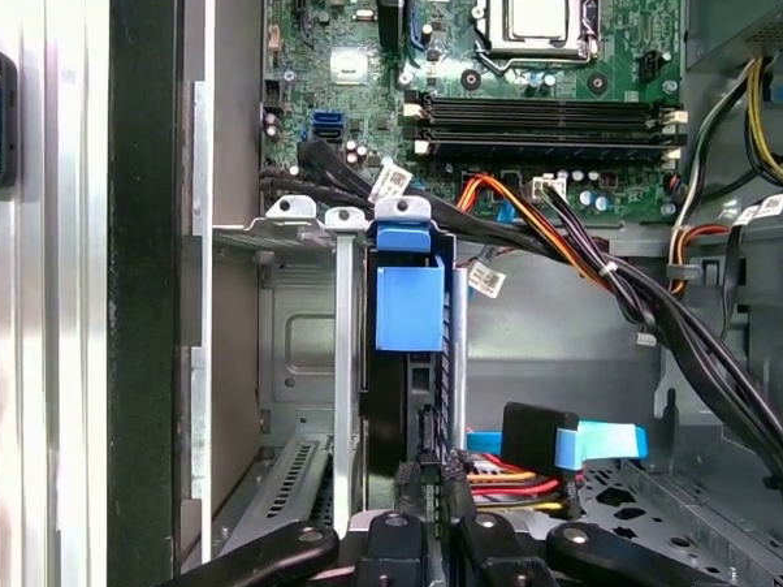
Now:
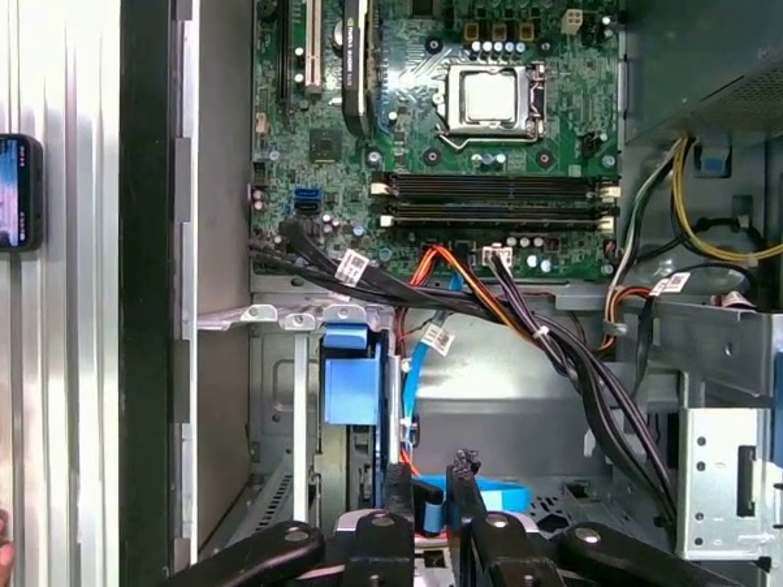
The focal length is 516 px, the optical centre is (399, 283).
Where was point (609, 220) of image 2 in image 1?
[675, 150]
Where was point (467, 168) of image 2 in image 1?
[510, 93]
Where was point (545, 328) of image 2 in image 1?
[613, 264]
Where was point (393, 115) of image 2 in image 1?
[427, 28]
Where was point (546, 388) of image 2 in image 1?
[596, 348]
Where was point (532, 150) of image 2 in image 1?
[584, 73]
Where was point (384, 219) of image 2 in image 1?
[419, 145]
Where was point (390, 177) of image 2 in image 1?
[425, 98]
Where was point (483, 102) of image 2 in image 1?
[529, 16]
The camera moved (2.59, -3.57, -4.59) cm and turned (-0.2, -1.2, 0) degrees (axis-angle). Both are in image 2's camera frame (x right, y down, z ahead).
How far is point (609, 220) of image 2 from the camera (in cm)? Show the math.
Match in image 1: (675, 150)
Lens distortion: small
Without the rotation = (675, 150) rotated by (0.2, 1.2, 0) degrees = (689, 147)
Disparity in x = 689 − 609 = 80 px
Pixels from centre = 689 − 399 = 290 px
Depth = (focal length × move right − pixels from centre × move ahead) ÷ disparity = (516 × 2.59 − 290 × (-4.59)) ÷ 80 = (1336.44 − (-1331.1)) ÷ 80 = 2667.54 ÷ 80 = 33.3 cm
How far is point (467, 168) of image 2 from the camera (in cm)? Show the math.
Match in image 1: (510, 93)
Lens distortion: small
Without the rotation = (510, 93) rotated by (0.2, 1.2, 0) degrees = (522, 90)
Disparity in y = 90 − 168 = -78 px
Pixels from centre = 90 − 283 = -193 px
Depth = (focal length × move down − pixels from centre × move ahead) ÷ disparity = (516 × (-3.57) − (-193) × (-4.59)) ÷ (-78) = (-1842.12 − 885.87) ÷ (-78) = -2727.99 ÷ (-78) = 35.0 cm
